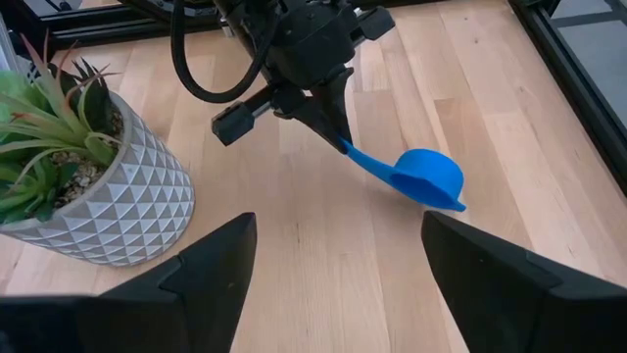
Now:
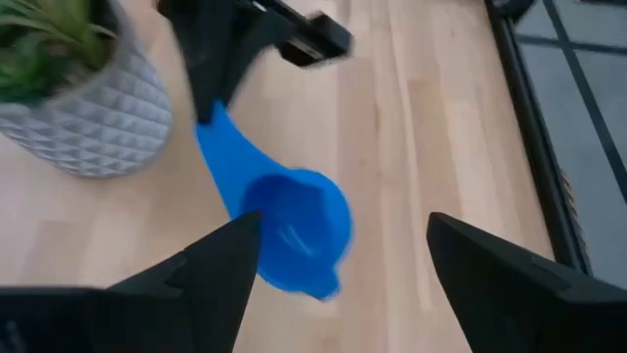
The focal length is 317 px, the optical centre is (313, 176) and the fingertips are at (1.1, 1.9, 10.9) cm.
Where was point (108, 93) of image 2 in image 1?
[117, 189]
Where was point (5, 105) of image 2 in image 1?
[19, 222]
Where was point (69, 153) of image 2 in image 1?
[93, 251]
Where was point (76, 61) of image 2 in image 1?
[84, 165]
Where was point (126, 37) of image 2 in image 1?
[128, 129]
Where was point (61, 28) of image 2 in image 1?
[64, 140]
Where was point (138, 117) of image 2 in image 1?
[155, 202]
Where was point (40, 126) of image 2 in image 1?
[57, 233]
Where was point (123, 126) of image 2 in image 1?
[141, 215]
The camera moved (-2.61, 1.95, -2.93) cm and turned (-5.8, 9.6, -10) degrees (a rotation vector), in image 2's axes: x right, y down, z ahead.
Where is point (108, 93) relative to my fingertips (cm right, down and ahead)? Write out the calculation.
In image 1: (117, 189)
Lens distortion: small
With the camera's turn undone = (117, 189) rotated by (5.8, -9.6, 10) degrees = (37, 112)
Disparity in x = 37 - 108 = -71 px
Pixels from centre = 37 - 313 = -276 px
Depth = (focal length · move right - pixels from centre · move ahead) / disparity = (317 · (-2.61) - (-276) · (-2.93)) / (-71) = (-827.37 - 808.68) / (-71) = -1636.05 / (-71) = 23.0 cm
Right of the camera ≈ -15.0 cm
Down from the camera ≈ -6.1 cm
From the fingertips = (right, down, depth) - fingertips = (-15.0, -6.1, 23.0) - (1.1, 1.9, 10.9) = (-16.1, -8.0, 12.1) cm
Between the fingers? no
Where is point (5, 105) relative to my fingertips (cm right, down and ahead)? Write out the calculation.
In image 1: (19, 222)
Lens distortion: small
With the camera's turn undone = (19, 222) rotated by (5.8, -9.6, 10) degrees = (-100, 128)
Disparity in x = -100 - 5 = -105 px
Pixels from centre = -100 - 313 = -413 px
Depth = (focal length · move right - pixels from centre · move ahead) / disparity = (317 · (-2.61) - (-413) · (-2.93)) / (-105) = (-827.37 - 1210.09) / (-105) = -2037.46 / (-105) = 19.4 cm
Right of the camera ≈ -19.0 cm
Down from the camera ≈ -4.4 cm
From the fingertips = (right, down, depth) - fingertips = (-19.0, -4.4, 19.4) - (1.1, 1.9, 10.9) = (-20.1, -6.3, 8.5) cm
Between the fingers? no
